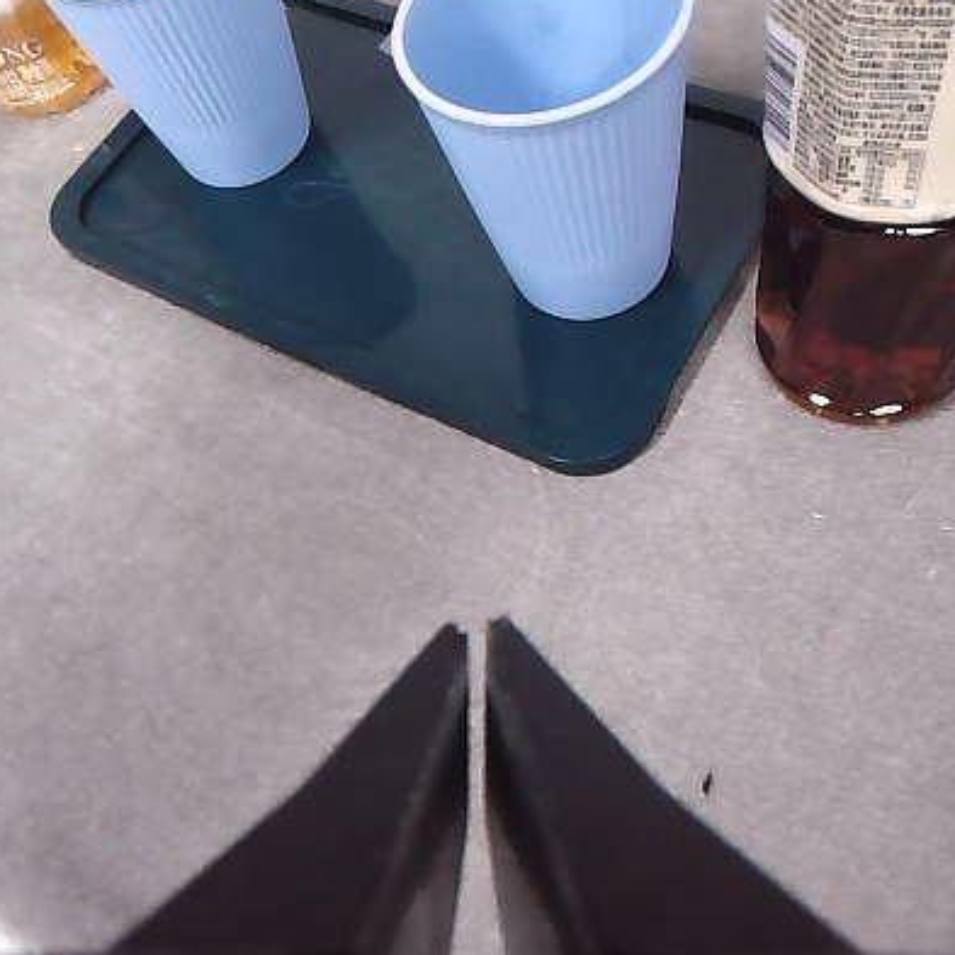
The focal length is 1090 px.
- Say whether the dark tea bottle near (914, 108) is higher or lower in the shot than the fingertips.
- In the shot, the dark tea bottle near (914, 108) appears higher than the fingertips.
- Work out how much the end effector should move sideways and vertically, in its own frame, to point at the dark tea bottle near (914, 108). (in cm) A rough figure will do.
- The alignment correction needed for the dark tea bottle near (914, 108) in the end effector's frame is 9 cm to the right and 5 cm up.
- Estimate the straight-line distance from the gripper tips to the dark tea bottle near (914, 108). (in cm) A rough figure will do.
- The dark tea bottle near (914, 108) is 16 cm away.
